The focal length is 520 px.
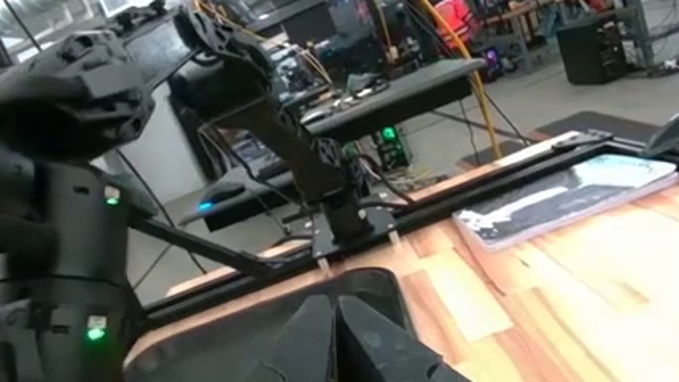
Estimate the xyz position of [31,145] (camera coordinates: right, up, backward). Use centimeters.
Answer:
(-12.9, 1.9, -20.3)

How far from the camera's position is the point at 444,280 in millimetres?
559

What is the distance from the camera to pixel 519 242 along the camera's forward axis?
0.581 metres

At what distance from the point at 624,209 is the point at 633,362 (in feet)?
0.823

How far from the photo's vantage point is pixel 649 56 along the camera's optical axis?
4.330 meters

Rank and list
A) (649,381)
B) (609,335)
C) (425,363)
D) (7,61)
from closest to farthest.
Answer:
1. (425,363)
2. (649,381)
3. (609,335)
4. (7,61)

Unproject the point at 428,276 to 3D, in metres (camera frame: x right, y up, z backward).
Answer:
(0.098, -0.096, -0.581)

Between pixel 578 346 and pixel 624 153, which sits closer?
pixel 578 346

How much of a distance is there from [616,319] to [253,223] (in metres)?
0.918

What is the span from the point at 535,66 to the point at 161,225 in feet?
18.713

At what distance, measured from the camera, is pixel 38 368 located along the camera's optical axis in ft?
0.572

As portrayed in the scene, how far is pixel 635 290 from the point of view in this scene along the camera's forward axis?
42.9 centimetres

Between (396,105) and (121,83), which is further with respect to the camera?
(396,105)

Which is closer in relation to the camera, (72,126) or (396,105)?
(72,126)

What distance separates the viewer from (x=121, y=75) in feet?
0.788

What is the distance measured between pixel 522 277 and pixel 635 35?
4636 mm

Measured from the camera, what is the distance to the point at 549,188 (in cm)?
67.9

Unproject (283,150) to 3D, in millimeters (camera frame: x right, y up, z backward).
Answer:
(-68, 47, -614)

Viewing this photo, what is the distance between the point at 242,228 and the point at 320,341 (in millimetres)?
1178

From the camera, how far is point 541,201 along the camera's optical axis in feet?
2.129

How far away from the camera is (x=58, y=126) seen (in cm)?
21.6

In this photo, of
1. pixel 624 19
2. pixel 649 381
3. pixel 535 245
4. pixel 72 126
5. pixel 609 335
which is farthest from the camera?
pixel 624 19

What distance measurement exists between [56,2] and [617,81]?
4606mm
